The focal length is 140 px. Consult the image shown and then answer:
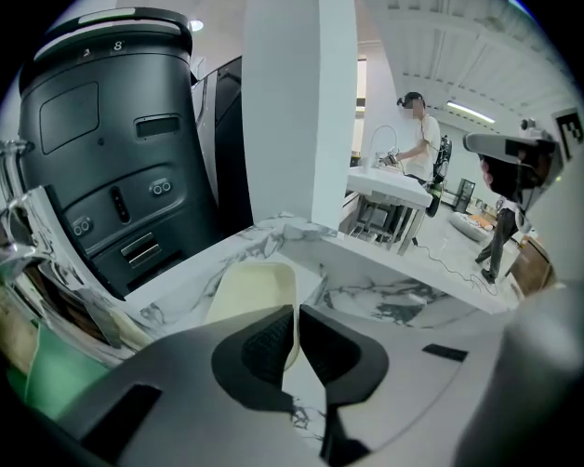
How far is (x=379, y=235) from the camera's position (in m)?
1.310

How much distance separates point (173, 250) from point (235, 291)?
0.380 metres

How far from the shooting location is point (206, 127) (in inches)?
20.95

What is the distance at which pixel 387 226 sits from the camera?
4.426 feet

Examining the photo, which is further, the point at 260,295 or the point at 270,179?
the point at 270,179

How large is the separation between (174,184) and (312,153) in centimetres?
37.4

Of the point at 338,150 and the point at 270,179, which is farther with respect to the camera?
the point at 270,179

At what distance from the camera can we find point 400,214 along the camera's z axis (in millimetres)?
1154

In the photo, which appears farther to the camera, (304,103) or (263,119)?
(263,119)

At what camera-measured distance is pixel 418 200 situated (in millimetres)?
485

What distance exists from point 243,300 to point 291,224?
4.26 inches

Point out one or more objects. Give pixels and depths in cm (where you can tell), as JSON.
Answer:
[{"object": "white pillar", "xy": [301, 107], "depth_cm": 20.7}, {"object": "white marble sink", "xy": [385, 274]}, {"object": "cream soap dish", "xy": [247, 289], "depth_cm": 13.3}, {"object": "black machine", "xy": [114, 153]}]

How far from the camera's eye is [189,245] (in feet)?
1.309

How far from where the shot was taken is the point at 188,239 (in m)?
0.392

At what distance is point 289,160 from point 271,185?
93 millimetres

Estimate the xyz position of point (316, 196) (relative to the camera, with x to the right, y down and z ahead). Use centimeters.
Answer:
(5.3, -8.0, 29.6)

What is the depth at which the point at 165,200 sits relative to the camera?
0.305 m

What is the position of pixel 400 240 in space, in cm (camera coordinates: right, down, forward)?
(137.1, 8.7, 151.9)
